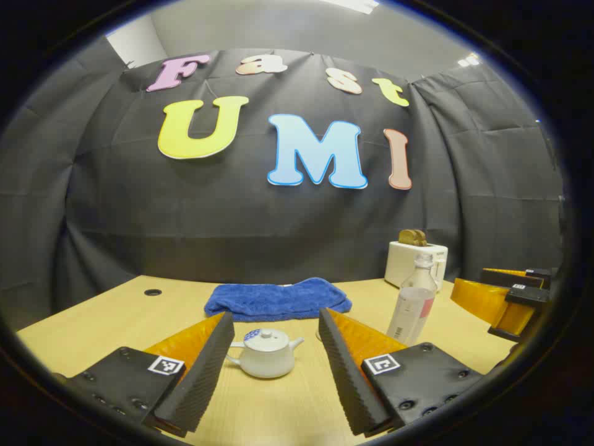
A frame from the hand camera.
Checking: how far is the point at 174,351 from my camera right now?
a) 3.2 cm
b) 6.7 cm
b
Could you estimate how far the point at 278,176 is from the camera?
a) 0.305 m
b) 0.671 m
b
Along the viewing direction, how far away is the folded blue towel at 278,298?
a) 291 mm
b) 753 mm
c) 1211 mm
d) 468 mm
d
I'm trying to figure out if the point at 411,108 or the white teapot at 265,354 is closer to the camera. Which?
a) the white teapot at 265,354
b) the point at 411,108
a
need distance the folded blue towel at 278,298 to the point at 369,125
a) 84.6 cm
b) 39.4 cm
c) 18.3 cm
a
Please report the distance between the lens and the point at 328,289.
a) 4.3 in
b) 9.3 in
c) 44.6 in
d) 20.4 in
d
